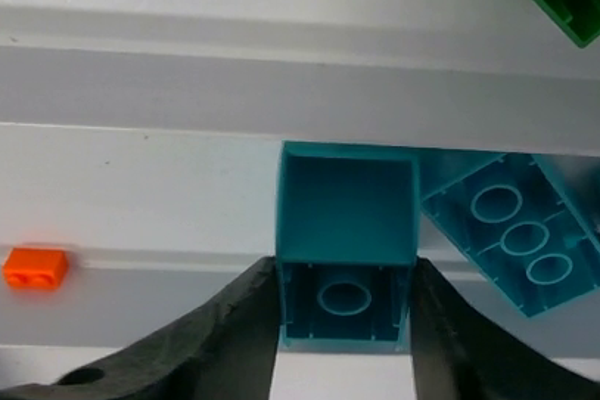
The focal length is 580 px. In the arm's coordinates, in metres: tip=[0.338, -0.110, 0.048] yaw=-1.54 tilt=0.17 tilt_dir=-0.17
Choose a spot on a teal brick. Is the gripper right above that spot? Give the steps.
Teal brick: at (345, 216)
Spot straight below the gripper: (342, 269)
Error right in the image ≈ 0.002 m
Error up in the image ≈ 0.020 m
Image right, in the arm's axes = (cos(yaw), sin(yaw)) = (cos(-1.54), sin(-1.54)) = (0.031, -1.000)
Image up, in the arm's axes = (-sin(yaw), cos(yaw)) = (1.000, 0.031)
Move = error right · image right + error up · image up = 0.002 · (0.031, -1.000) + 0.020 · (1.000, 0.031) = (0.020, -0.001) m
Goal = tip + move = (0.338, -0.110) + (0.020, -0.001) = (0.358, -0.111) m
Length of the move = √(0.020² + (-0.001)²) = 0.02002 m
Lined up (within 0.02 m)? 0.02002 ≥ 0.02, so no
